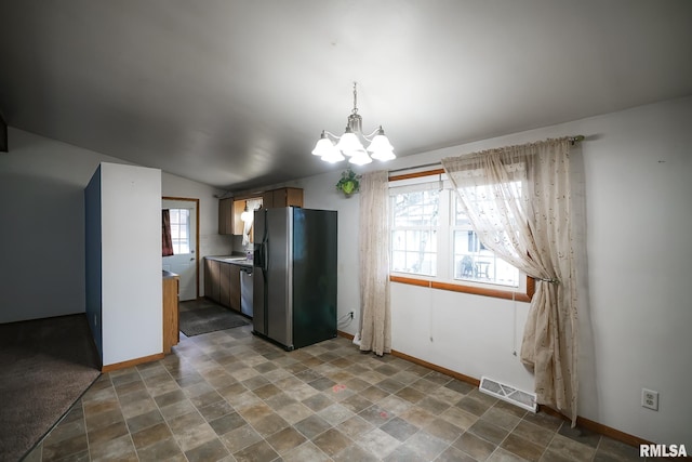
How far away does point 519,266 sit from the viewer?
2.58m

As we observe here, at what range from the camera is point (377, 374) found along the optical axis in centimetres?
318

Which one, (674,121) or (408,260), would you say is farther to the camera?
(408,260)

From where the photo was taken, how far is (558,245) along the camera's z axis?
2391 mm

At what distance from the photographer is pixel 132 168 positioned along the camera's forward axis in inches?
130

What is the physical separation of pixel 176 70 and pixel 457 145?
8.52ft

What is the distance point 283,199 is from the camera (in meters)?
4.93

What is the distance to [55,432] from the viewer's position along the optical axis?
2.19 meters

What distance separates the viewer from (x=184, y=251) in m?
6.29

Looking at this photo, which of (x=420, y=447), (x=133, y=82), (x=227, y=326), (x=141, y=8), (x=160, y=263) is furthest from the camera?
(x=227, y=326)

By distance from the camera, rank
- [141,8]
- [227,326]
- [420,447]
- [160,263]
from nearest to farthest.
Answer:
[141,8], [420,447], [160,263], [227,326]

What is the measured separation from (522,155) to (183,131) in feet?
12.1

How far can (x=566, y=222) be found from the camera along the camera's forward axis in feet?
7.70

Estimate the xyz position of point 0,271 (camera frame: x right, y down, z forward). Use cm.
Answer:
(-527, 61, 458)

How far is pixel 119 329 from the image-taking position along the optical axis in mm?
3229

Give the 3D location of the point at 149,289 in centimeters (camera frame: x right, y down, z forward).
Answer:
(-223, 66, 341)

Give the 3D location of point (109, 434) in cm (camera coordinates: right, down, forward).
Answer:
(-171, 147, 217)

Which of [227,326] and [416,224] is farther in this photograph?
[227,326]

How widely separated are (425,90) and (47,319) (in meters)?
6.55

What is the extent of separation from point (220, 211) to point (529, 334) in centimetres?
627

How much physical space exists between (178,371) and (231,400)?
951mm

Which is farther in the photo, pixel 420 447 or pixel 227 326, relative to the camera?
pixel 227 326

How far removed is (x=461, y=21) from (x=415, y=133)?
4.52 ft
